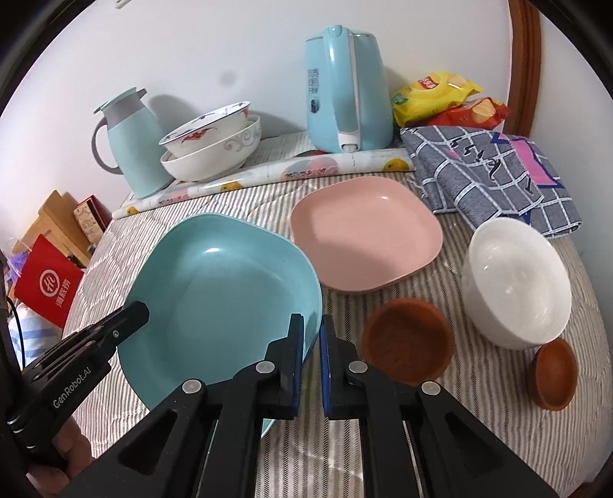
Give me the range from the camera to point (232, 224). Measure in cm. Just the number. 16.4
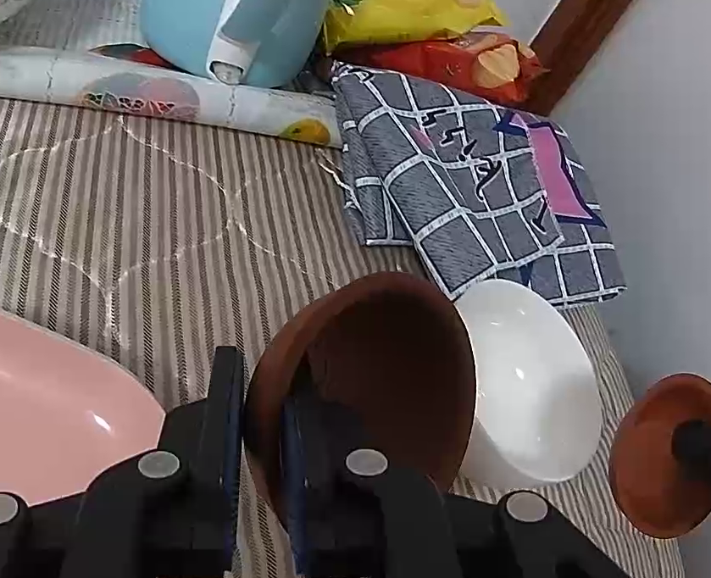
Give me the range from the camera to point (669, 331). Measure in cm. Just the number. 50.8
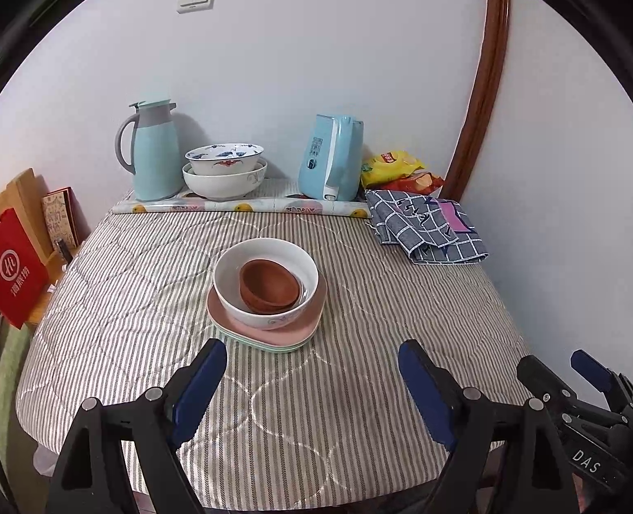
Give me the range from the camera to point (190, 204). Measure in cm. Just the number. 47.1
